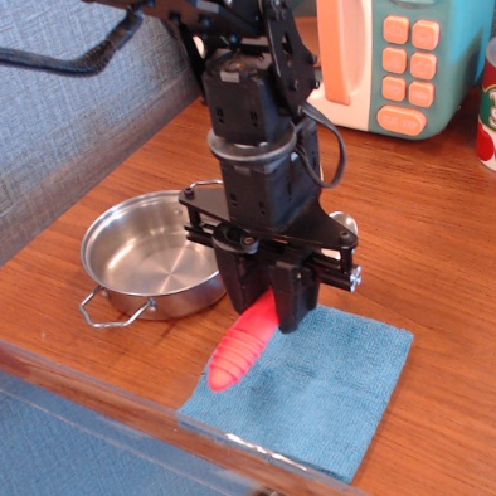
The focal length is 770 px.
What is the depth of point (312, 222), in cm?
37.1
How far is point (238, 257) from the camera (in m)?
0.388
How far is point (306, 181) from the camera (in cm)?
37.5
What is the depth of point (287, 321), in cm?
39.8
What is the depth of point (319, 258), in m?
0.379
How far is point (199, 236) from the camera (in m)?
0.404
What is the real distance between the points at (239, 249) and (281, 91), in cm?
9.1
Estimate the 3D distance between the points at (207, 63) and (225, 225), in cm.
8.6
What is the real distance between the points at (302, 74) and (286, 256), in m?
0.088
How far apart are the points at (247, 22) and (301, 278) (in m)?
0.132
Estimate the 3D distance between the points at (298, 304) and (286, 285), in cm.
1.3
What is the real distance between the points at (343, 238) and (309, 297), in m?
0.060
